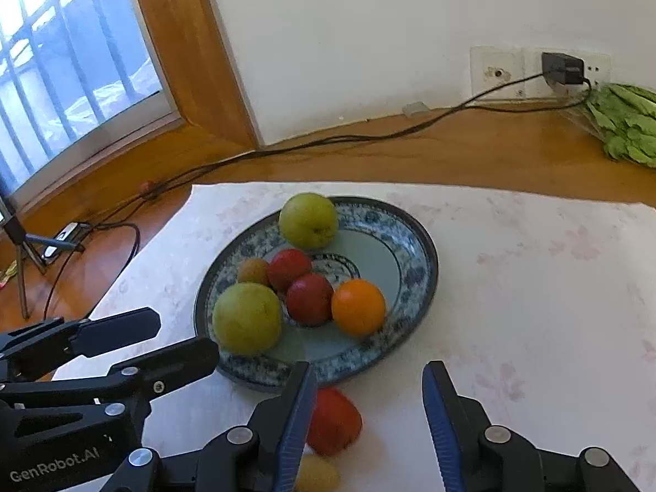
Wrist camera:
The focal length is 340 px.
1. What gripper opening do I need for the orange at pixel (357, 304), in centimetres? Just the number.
3.1
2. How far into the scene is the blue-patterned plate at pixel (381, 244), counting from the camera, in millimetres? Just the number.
257
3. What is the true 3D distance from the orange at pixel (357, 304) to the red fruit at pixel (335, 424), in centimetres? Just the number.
6.7
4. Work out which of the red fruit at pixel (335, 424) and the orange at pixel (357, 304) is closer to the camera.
red fruit
